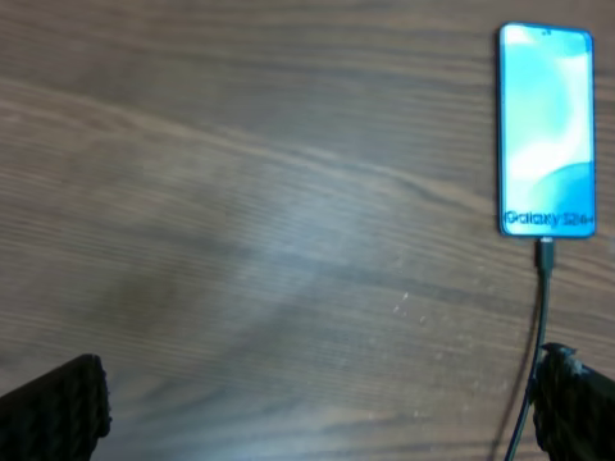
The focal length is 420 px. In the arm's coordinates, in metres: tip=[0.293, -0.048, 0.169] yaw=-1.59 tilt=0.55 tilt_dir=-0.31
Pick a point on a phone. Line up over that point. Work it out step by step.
Phone: pixel (545, 51)
Spot straight below the gripper: (257, 302)
Offset right in the image ~ 0.207 m
Offset up in the image ~ 0.182 m
Image right, in the arm's axes = (cos(yaw), sin(yaw)) = (cos(-1.59), sin(-1.59)) = (-0.019, -1.000)
Image up, in the arm's axes = (-sin(yaw), cos(yaw)) = (1.000, -0.019)
Move = offset right * image right + offset up * image up = 0.207 * (-0.019, -1.000) + 0.182 * (1.000, -0.019) = (0.178, -0.210) m
Target = tip + move = (0.293, -0.048) + (0.178, -0.210) = (0.471, -0.258) m
Distance to move = sqrt(0.178**2 + (-0.210)**2) = 0.275 m
Lined up already (within 0.02 m)? 0.275 >= 0.02, so no
